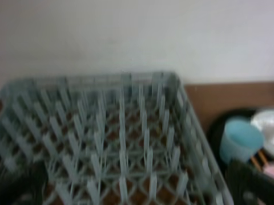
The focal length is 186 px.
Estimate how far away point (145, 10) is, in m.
0.505
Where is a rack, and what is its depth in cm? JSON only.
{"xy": [103, 131], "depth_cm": 48.4}
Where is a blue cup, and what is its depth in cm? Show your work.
Location: (240, 139)
Edge pixels: (220, 157), (252, 126)
Span in the image = √((252 − 220)² + (157 − 126)²) = 45 px
True span ≈ 9.9 cm
Depth = focal length × true span ÷ span in the image = 186 × 9.9 ÷ 45 = 40.9 cm
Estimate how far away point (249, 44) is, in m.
0.583
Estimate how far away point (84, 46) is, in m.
0.562
